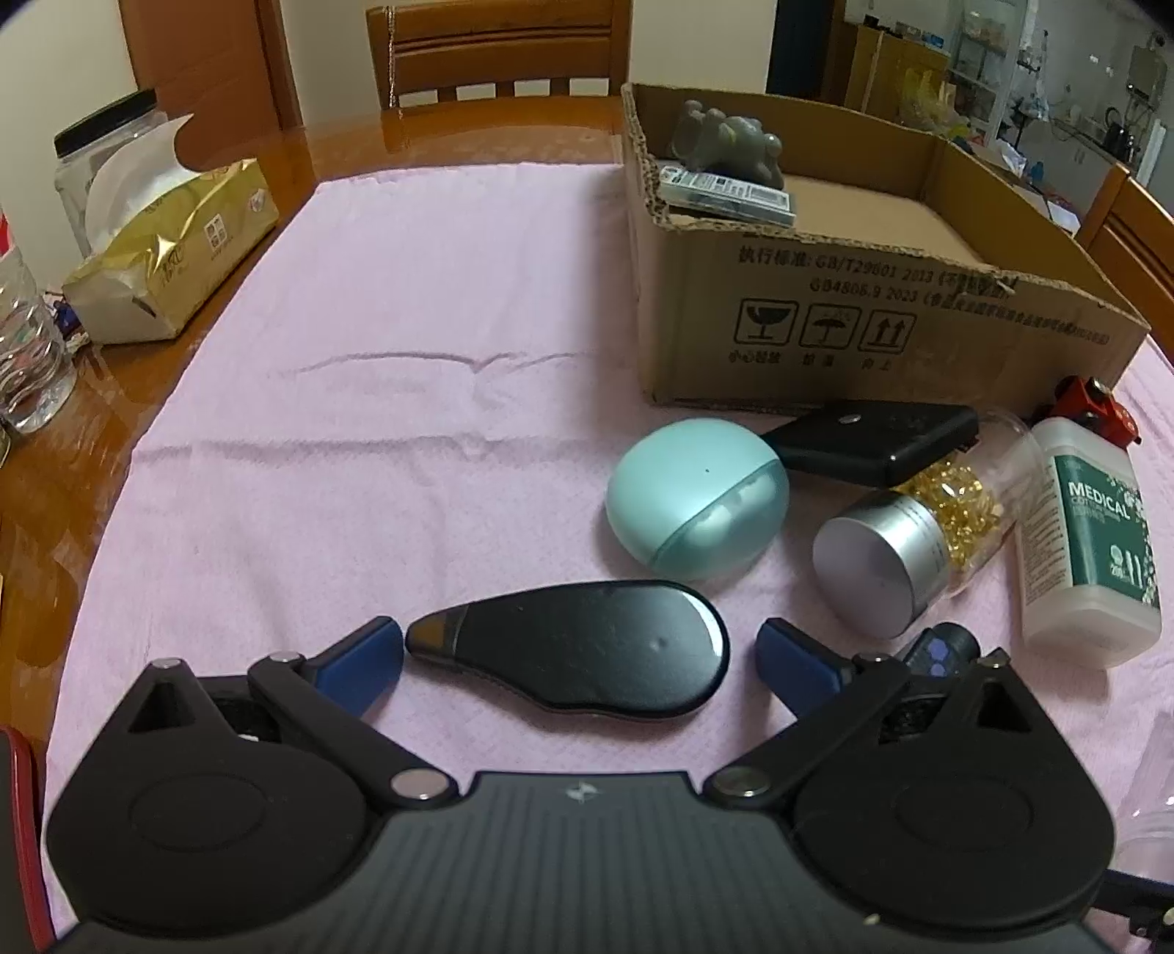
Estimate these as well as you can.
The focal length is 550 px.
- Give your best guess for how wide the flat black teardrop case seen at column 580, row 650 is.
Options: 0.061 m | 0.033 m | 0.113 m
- 0.033 m
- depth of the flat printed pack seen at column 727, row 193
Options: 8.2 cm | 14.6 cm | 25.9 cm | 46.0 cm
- 25.9 cm
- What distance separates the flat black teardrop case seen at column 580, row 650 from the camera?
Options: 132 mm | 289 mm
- 132 mm
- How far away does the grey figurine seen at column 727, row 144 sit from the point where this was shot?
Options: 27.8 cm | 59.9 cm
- 27.8 cm
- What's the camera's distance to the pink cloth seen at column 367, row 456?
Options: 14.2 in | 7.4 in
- 7.4 in
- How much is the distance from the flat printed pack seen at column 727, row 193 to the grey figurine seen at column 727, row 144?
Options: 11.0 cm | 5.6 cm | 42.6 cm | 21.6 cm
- 5.6 cm
